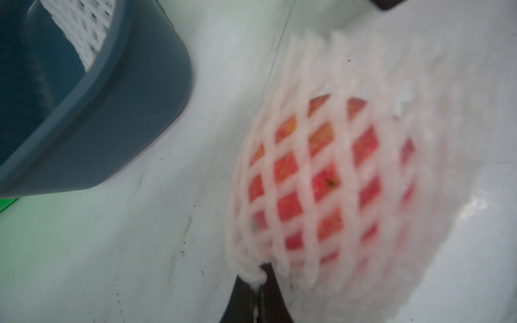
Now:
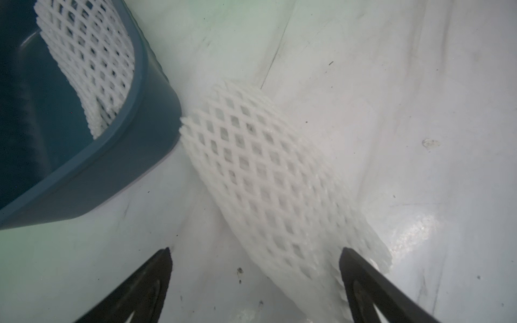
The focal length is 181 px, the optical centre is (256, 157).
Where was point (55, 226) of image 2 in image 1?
[77, 196]
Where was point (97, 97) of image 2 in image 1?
[90, 44]
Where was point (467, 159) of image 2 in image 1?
out of view
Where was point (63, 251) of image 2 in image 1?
[85, 221]
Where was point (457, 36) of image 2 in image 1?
out of view
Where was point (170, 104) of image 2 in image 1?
[176, 49]
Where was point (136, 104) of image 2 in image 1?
[125, 32]
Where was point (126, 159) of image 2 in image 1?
[128, 116]
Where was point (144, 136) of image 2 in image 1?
[146, 86]
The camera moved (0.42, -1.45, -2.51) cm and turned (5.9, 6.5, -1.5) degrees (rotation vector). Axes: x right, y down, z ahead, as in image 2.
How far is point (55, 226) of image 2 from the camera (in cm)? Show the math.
Same point in image 1: (77, 196)
Lens distortion: small
Without the rotation = (77, 196) rotated by (-5.9, -6.5, 1.5) degrees = (23, 217)
Shift in x = 23 − 55 = -32 px
Pixels from centre = 23 − 256 = -233 px
Depth = (focal length × move right − pixels from centre × move ahead) ÷ shift = (181 × 0.42 − (-233) × (-2.51)) ÷ (-32) = (76.02 − 584.83) ÷ (-32) = -508.81 ÷ (-32) = 15.9 cm
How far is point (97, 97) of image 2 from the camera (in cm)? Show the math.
Same point in image 1: (90, 44)
Lens distortion: small, but non-square pixels can throw off triangulation
Estimated depth ≈ 12.6 cm
